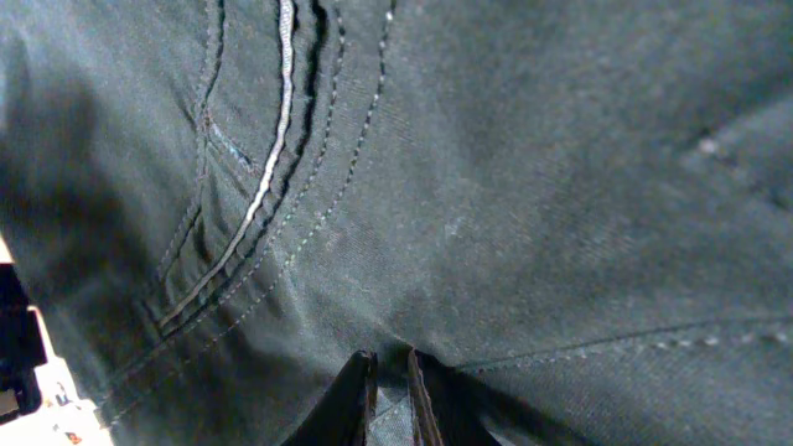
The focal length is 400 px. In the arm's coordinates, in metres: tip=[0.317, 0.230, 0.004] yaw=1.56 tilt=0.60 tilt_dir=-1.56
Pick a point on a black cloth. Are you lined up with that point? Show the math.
Black cloth: pixel (524, 218)
Where the gripper would land, going straight down: (402, 358)
Error right in the image ≈ 0.022 m
Error up in the image ≈ 0.040 m
Image right, in the arm's axes = (cos(yaw), sin(yaw)) = (cos(1.56), sin(1.56)) = (0.011, 1.000)
Image up, in the arm's axes = (-sin(yaw), cos(yaw)) = (-1.000, 0.011)
Move = error right × image right + error up × image up = 0.022 × (0.011, 1.000) + 0.040 × (-1.000, 0.011) = (-0.040, 0.022) m
New position = tip + move = (0.317, 0.230) + (-0.040, 0.022) = (0.277, 0.252) m
Length of the move = √((-0.040)² + 0.022²) = 0.046 m
Lined up (within 0.02 m)? 0.046 ≥ 0.02, so no
